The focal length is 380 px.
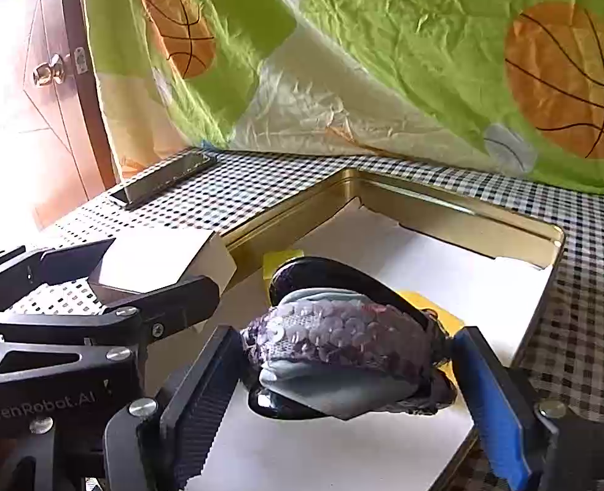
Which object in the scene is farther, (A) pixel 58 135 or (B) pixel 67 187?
(B) pixel 67 187

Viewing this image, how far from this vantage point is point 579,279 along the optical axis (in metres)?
0.236

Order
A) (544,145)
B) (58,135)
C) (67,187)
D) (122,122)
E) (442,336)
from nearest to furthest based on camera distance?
(442,336) → (544,145) → (122,122) → (58,135) → (67,187)

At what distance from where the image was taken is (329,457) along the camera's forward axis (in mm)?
162

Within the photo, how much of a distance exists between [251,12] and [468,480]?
0.509m

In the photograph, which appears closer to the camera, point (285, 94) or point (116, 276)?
point (116, 276)

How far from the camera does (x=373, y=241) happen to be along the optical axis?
0.998 feet

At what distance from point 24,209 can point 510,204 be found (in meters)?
1.519

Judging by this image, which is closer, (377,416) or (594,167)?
(377,416)

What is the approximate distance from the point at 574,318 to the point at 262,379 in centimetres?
22.7

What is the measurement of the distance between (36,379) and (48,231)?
1.510 feet

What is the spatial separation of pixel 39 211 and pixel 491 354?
135.2cm

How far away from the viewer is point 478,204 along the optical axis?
25.8 centimetres

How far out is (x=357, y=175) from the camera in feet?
1.073

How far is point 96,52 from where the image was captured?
20.92 inches

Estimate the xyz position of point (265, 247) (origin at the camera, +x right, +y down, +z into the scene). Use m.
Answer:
(-0.028, 0.001, 0.289)

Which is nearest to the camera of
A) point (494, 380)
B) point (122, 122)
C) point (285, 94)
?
point (494, 380)

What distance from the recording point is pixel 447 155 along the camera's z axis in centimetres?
41.3

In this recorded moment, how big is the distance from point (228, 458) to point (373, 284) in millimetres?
129

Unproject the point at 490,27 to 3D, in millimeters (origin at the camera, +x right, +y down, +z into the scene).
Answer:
(173, -207, 282)

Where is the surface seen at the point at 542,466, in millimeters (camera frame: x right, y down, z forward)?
(46, 45, 54)

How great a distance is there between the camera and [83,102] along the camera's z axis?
0.620 meters

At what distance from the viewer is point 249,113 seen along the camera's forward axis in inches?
19.17
